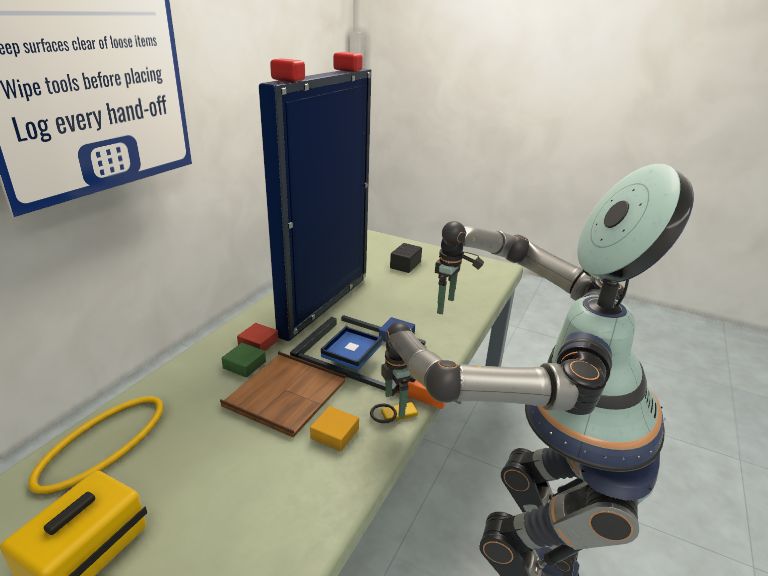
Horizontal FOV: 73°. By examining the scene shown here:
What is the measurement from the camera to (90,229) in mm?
2371

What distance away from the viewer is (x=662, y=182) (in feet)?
3.585

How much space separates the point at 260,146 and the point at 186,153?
856 millimetres

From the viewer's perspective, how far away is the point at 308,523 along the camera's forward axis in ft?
3.950

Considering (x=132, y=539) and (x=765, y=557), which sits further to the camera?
(x=765, y=557)

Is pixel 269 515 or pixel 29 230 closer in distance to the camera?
pixel 269 515

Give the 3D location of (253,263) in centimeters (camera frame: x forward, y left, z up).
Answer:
(350.2, 87.4, 16.4)

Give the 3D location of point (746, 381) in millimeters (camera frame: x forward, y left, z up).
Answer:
(2955, -2049, -529)

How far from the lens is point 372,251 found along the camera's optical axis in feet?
8.296

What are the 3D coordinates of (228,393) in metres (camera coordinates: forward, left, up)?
(1.586, 0.472, -0.320)

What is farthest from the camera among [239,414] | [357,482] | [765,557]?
[765,557]

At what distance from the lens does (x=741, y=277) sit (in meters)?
3.374

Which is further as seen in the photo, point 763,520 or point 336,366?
point 763,520

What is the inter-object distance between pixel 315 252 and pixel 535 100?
7.789 ft

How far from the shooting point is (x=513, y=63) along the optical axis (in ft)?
11.369

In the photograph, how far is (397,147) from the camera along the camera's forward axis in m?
4.099

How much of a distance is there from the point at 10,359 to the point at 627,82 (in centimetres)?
358.9

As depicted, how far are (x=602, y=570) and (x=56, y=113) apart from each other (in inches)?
102.09

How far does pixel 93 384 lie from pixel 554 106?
3191 millimetres

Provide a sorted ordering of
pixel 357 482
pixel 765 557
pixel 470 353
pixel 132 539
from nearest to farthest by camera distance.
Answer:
pixel 132 539 → pixel 357 482 → pixel 470 353 → pixel 765 557

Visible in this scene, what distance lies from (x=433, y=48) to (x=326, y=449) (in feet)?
10.271

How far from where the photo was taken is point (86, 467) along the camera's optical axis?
132.0 centimetres

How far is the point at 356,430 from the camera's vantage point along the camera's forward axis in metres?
1.458
